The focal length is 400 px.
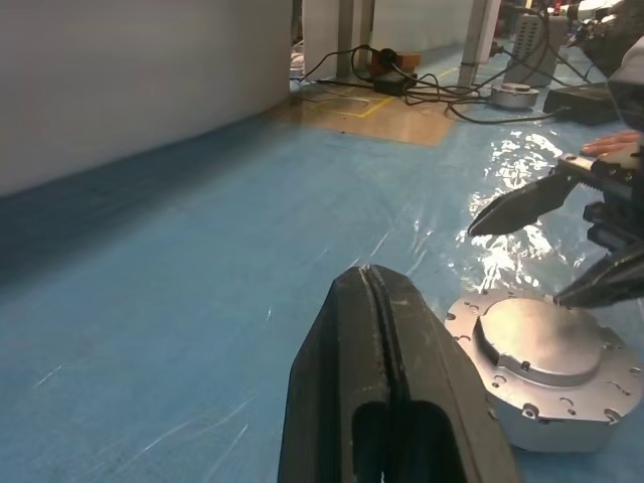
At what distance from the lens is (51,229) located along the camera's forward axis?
37.0 cm

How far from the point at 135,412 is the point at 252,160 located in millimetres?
381

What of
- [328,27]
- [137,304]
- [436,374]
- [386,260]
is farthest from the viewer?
[328,27]

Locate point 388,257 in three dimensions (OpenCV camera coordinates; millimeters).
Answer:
(55, 10, 336)

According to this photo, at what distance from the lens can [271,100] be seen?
74.3cm

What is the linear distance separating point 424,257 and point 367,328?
274 mm

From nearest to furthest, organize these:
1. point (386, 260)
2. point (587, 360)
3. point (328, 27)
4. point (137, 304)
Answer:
point (587, 360) → point (137, 304) → point (386, 260) → point (328, 27)

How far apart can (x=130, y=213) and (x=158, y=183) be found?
75mm

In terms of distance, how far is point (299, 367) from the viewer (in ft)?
0.241

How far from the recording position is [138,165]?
51.0 cm

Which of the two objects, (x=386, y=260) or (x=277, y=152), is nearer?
(x=386, y=260)

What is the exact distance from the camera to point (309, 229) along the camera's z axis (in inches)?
14.73

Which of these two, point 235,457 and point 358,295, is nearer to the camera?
point 358,295

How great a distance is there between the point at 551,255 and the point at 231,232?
0.935 feet

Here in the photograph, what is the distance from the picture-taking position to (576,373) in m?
0.180

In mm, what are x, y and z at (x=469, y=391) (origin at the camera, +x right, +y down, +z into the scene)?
(23, 23, 63)

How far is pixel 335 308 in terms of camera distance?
0.259 ft

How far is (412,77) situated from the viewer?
33.83 inches

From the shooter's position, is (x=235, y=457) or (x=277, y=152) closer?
(x=235, y=457)

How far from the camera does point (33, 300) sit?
0.285 m

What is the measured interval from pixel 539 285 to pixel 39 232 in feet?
1.438

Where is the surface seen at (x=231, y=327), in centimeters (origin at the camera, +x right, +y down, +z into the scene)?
(-6.1, 5.5, 26.3)

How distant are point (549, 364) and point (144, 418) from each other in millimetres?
204
